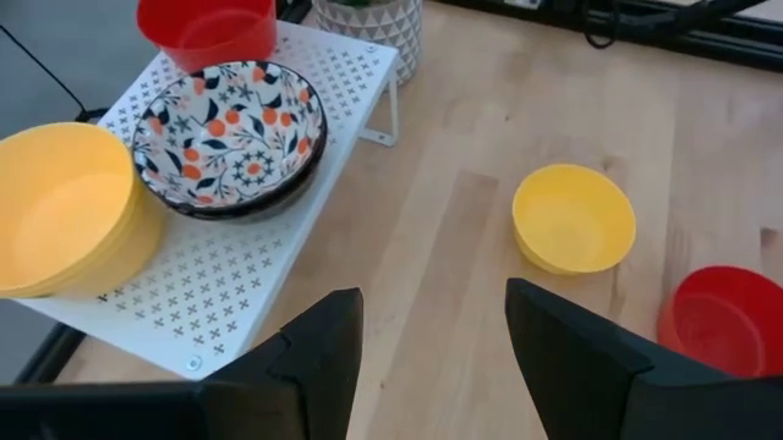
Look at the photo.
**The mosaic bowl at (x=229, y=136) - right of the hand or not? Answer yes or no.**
No

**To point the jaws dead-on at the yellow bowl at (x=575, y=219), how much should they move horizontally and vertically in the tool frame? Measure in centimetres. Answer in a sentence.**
To line the gripper up with the yellow bowl at (x=575, y=219) in its own frame, it should move 18.9 centimetres to the right and 8.9 centimetres down.

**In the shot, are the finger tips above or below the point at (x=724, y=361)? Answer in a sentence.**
The finger tips appear above the point at (x=724, y=361) in the shot.

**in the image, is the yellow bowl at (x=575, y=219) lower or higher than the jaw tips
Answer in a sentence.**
The yellow bowl at (x=575, y=219) is higher in the image.

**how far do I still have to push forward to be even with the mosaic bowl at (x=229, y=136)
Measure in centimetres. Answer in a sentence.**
For the fingertips to be even with the mosaic bowl at (x=229, y=136), the arm must advance 20.6 centimetres.

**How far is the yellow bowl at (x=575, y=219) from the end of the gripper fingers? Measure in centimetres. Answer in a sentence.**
The distance from the fingertips to the yellow bowl at (x=575, y=219) is 38.1 centimetres.

